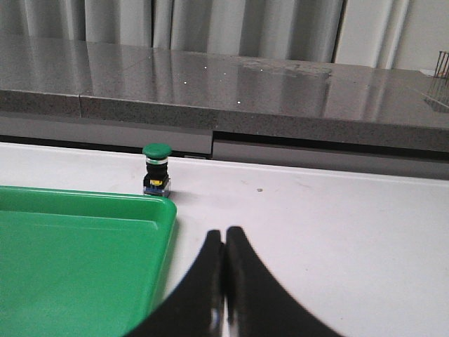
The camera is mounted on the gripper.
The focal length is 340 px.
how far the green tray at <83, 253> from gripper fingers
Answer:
32.1 cm
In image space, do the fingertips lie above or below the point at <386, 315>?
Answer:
above
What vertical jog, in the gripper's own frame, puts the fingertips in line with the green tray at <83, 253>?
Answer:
16.1 cm down
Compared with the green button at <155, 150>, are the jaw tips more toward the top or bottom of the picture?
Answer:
bottom
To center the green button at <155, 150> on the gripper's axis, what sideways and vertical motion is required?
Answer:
9.3 cm left and 7.9 cm down
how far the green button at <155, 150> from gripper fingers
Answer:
36.3 cm
